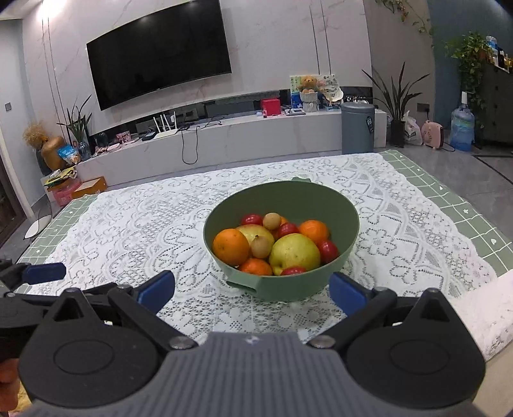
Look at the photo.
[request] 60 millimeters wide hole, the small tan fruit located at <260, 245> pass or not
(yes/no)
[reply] Yes
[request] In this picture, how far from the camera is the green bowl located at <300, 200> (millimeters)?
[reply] The estimated depth of the green bowl located at <300, 200> from the camera is 379 millimeters.
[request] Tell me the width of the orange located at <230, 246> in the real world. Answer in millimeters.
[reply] The orange located at <230, 246> measures 46 millimeters across.
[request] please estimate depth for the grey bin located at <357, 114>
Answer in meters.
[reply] The estimated depth of the grey bin located at <357, 114> from the camera is 1.42 meters.
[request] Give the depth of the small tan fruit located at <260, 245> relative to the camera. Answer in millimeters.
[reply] Seen from the camera, the small tan fruit located at <260, 245> lies at a depth of 291 millimeters.
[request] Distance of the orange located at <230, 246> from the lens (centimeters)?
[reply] The depth of the orange located at <230, 246> is 28 centimeters.
